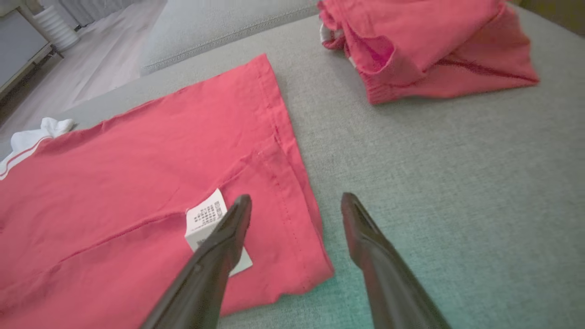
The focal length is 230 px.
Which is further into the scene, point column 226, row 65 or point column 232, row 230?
Point column 226, row 65.
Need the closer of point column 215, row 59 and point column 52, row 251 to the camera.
Point column 52, row 251.
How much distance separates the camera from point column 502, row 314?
4.0 inches.
